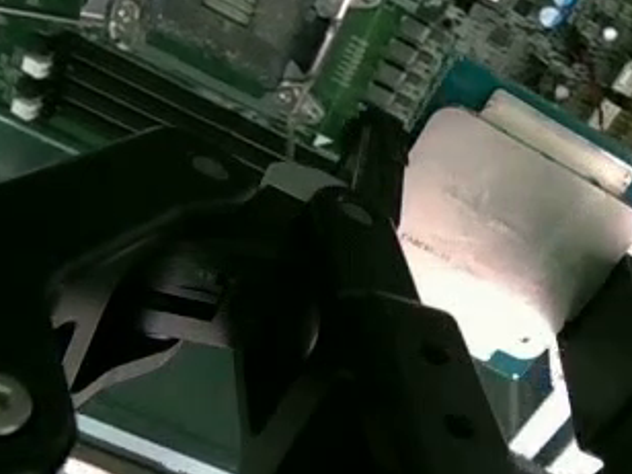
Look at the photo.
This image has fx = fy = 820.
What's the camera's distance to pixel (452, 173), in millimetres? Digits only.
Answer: 141
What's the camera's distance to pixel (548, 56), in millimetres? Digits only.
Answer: 322
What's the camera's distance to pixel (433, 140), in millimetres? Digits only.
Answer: 139
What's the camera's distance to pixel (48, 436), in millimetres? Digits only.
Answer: 67
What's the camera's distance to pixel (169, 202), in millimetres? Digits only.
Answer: 102
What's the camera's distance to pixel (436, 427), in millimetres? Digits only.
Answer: 76
